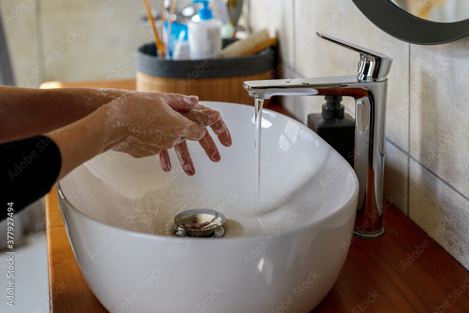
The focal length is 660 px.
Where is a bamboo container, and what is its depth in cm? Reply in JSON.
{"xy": [203, 74], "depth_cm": 127.8}
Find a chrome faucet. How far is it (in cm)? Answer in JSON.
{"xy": [364, 124], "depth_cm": 83.1}
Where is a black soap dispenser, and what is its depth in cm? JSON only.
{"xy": [335, 127], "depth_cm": 94.1}
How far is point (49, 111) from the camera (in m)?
0.887
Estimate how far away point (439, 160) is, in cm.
82.6
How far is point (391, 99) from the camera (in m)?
0.916
